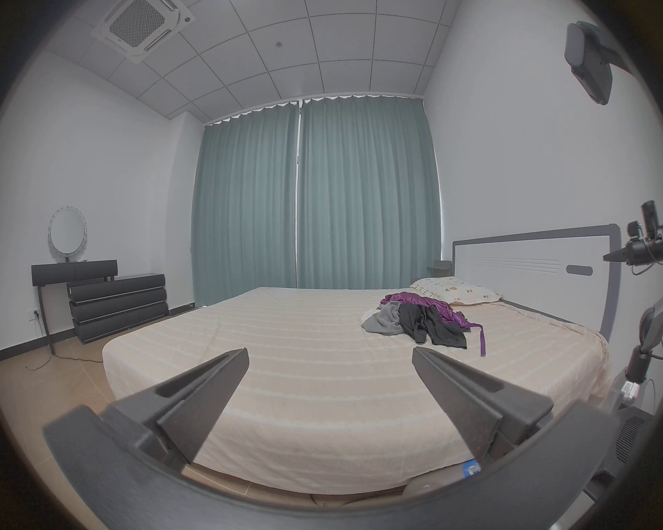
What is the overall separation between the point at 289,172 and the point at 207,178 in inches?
51.14

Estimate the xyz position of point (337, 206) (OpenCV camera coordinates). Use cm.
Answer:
(7.4, -66.8, 197.5)

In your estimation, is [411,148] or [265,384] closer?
[265,384]

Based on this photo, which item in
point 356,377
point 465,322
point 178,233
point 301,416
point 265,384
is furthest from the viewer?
point 178,233

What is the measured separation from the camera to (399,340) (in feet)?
2.069

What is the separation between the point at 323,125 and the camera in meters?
1.922

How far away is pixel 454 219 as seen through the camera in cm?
157.1

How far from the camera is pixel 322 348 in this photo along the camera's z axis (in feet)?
1.965

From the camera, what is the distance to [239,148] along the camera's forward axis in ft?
6.745

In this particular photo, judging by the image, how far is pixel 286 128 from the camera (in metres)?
1.970

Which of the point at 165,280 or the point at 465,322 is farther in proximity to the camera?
the point at 165,280

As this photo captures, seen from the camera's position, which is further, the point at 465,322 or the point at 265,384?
the point at 465,322

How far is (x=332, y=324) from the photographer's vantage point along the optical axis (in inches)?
32.46

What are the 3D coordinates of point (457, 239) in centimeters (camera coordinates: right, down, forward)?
(124.4, -25.1, 153.7)

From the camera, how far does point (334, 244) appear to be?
2.009 metres

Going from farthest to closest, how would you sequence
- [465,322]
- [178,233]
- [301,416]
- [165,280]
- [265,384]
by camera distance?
[178,233], [165,280], [465,322], [265,384], [301,416]

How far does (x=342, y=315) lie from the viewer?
93.4cm

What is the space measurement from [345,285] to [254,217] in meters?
1.395

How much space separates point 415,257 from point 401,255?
16.9 centimetres

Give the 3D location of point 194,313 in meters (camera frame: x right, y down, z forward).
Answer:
(-0.805, 0.284, 0.881)

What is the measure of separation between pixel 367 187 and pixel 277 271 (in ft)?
4.721

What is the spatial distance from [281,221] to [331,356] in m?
1.808

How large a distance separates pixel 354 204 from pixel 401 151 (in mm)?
911
